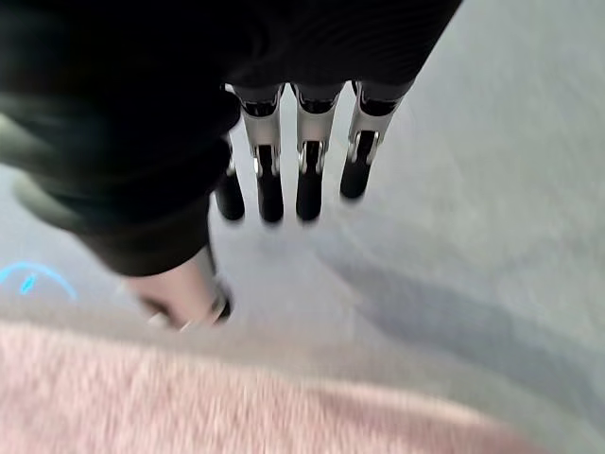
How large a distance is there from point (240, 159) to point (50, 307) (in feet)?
0.501

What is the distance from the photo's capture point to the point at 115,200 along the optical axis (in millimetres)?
73

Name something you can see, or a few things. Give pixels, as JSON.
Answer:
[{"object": "towel", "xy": [189, 398]}]

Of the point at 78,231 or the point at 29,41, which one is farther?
the point at 78,231

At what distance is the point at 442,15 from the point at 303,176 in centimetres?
9.2

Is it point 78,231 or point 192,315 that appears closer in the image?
point 78,231

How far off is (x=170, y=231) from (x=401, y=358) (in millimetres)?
171

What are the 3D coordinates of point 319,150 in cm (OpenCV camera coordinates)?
(1.5, -4.4, 14.4)

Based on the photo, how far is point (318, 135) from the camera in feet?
0.433

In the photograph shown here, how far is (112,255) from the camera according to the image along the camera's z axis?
0.077 m

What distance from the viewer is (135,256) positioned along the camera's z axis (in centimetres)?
7.9

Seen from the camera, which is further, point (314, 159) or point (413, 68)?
point (314, 159)

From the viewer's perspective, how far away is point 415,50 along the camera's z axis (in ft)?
0.252

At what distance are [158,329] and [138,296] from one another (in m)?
0.095

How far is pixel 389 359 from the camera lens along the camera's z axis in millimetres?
191

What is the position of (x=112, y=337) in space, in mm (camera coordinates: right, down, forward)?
(-102, 56, 175)

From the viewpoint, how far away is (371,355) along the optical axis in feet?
0.626

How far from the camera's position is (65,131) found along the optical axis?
0.053m
